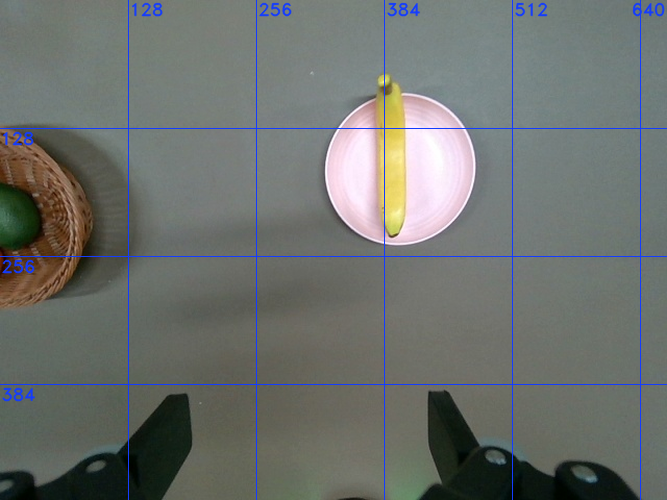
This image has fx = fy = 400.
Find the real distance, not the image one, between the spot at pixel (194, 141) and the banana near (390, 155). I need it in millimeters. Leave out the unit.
270
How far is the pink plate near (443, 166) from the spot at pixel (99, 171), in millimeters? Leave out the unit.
482
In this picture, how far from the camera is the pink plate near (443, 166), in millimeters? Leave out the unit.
545
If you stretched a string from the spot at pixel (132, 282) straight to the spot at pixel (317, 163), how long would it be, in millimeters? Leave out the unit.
331
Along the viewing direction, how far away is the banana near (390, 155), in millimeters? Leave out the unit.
505
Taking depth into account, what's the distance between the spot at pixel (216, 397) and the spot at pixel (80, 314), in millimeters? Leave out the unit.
246
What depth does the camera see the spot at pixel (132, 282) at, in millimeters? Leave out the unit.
604
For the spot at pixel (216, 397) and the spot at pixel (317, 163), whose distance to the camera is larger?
spot at pixel (216, 397)
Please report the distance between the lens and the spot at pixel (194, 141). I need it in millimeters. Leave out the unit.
555
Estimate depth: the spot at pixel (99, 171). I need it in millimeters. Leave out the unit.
568
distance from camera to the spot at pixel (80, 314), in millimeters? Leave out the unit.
619
